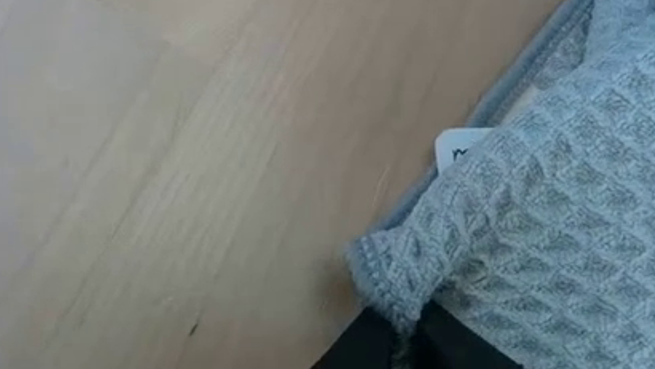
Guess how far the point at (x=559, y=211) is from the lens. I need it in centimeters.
9.9 cm
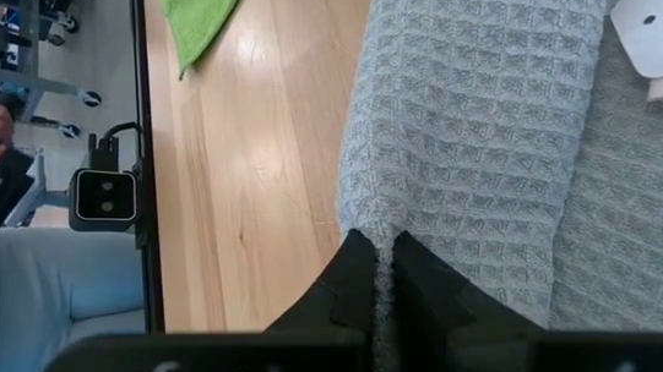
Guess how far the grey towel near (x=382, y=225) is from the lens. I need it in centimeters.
9.5 cm
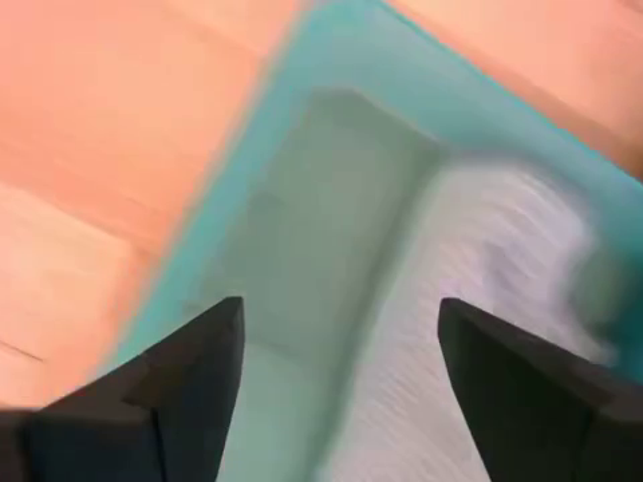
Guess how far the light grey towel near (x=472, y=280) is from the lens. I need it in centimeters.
18.3 cm
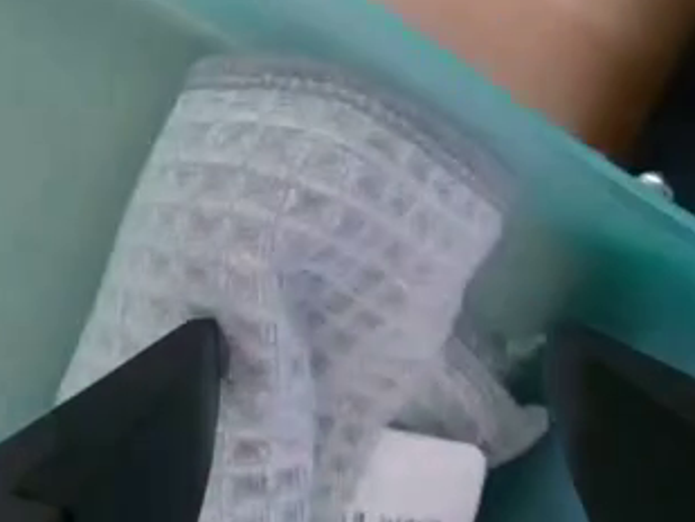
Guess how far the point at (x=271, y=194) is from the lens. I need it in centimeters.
10.6 cm
